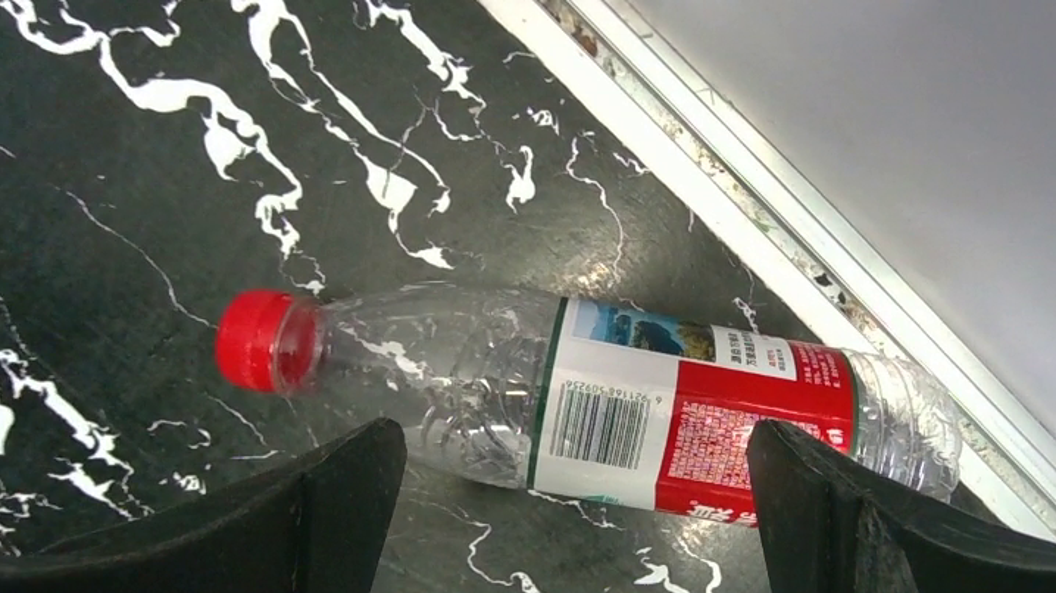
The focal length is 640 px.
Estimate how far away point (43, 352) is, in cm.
23.3
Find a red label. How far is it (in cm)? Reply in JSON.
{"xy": [727, 398], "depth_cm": 17.8}
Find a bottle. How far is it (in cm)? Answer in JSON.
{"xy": [575, 398], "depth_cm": 17.8}
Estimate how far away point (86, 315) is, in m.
0.232
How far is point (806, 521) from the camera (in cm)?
11.0
